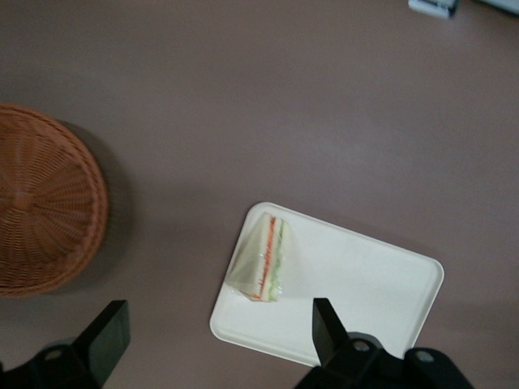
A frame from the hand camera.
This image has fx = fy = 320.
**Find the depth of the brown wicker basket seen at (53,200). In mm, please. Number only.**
513

